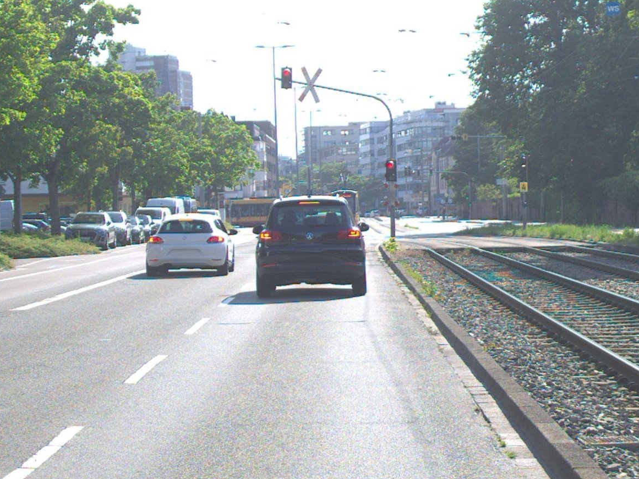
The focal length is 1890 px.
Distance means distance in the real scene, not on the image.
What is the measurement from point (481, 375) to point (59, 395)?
3.59 m

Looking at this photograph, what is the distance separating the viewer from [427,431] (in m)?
12.0

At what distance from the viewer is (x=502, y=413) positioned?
13.2 m

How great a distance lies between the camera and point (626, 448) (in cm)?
1057

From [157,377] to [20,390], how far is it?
146cm

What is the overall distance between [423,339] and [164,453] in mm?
8739

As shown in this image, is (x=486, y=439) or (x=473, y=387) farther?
(x=473, y=387)

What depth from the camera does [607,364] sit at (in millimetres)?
16603

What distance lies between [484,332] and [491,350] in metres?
2.17

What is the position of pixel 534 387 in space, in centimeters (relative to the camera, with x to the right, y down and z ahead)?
(156, 107, 1365)

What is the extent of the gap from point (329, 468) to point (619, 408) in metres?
3.26

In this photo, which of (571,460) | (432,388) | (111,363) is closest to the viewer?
(571,460)

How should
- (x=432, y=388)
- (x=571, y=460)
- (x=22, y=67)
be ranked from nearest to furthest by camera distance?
(x=571, y=460)
(x=432, y=388)
(x=22, y=67)

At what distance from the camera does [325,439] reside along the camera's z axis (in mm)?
11742

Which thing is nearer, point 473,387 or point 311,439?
point 311,439

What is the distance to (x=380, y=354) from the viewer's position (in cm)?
1781

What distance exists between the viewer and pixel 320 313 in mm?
23898

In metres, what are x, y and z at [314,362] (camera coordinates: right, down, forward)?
(-0.04, 1.10, 16.91)

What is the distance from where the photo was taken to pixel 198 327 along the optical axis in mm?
21555

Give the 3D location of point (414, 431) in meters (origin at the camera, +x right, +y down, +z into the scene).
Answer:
(0.61, 1.22, 12.04)

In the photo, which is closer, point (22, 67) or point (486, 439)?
point (486, 439)

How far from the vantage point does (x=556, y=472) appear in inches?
405

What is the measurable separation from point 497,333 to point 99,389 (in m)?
6.10
